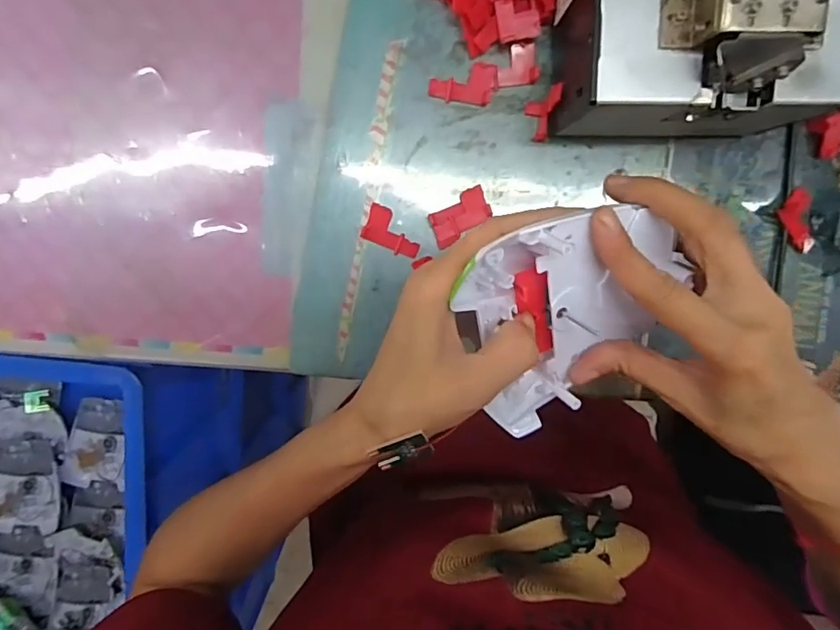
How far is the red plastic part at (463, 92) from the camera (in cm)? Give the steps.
Endpoints: (430, 79), (497, 87)
Physical span ≈ 4.0 cm
Apparent span = sqrt((497 - 430)^2 + (87 - 79)^2) = 67 px
Focal length ≈ 520 px
Depth = focal length * physical span / apparent span = 520 * 4.0 / 67 = 31.0 cm
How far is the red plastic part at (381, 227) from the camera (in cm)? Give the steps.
Endpoints: (366, 221), (420, 247)
Physical span ≈ 3.7 cm
Apparent span = sqrt((420 - 366)^2 + (247 - 221)^2) = 60 px
Depth = focal length * physical span / apparent span = 520 * 3.7 / 60 = 32.1 cm
